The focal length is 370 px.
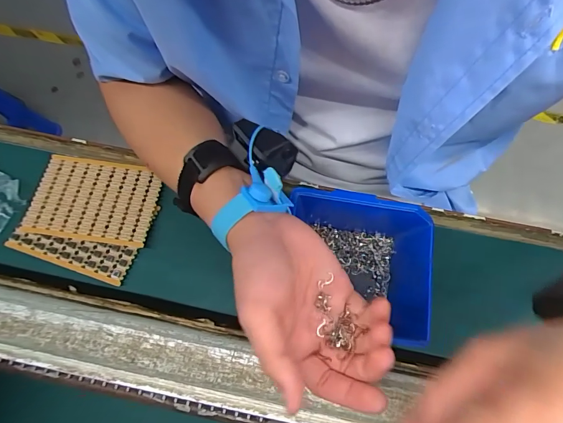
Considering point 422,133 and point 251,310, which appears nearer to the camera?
point 251,310

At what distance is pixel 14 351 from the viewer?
0.975ft

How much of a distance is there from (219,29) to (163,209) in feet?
0.64

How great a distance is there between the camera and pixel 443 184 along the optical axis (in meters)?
0.42

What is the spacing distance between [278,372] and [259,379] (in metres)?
0.07

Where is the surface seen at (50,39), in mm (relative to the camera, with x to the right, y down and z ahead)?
(-920, -689, 1546)

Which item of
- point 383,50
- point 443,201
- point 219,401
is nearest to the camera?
point 383,50

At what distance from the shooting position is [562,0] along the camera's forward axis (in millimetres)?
165

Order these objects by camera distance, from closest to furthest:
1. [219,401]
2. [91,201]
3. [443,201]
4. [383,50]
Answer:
[383,50] → [219,401] → [91,201] → [443,201]

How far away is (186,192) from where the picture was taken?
1.015ft

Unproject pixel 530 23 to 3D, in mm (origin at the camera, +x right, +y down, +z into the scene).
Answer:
(127, -95, 176)

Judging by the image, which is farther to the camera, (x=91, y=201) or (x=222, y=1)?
(x=91, y=201)

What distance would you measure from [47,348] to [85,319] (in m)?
0.03

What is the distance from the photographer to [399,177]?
1.007 feet

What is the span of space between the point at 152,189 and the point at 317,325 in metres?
0.24

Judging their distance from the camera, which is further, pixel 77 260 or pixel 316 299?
pixel 77 260

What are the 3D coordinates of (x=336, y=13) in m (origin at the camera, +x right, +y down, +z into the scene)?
(0.036, -0.128, 0.235)

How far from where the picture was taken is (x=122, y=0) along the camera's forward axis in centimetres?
28.3

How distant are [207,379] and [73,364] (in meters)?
0.10

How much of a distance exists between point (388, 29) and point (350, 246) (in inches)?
7.97

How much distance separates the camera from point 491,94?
20.9 centimetres

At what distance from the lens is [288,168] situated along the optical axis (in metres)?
0.31

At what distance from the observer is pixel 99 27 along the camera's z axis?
1.037ft
